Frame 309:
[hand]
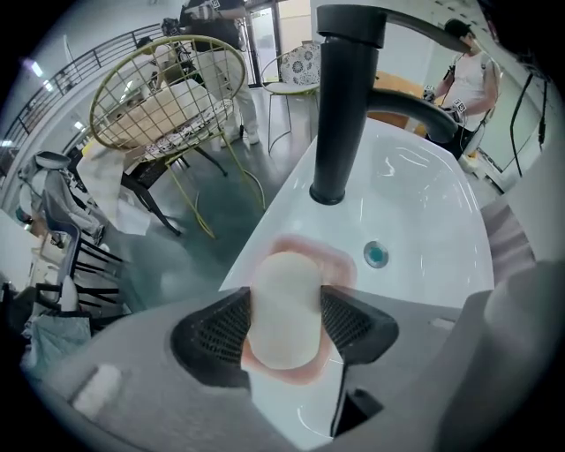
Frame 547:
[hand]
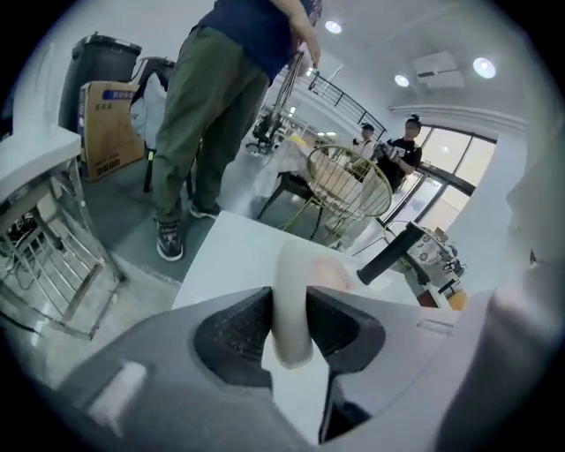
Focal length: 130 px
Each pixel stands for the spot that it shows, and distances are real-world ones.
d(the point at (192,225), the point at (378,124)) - 7282 mm
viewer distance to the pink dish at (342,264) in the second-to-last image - 122 mm
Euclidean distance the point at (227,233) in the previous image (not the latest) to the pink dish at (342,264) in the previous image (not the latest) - 698 mm
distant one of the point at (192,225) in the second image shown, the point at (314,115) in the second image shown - the point at (314,115) in the second image shown
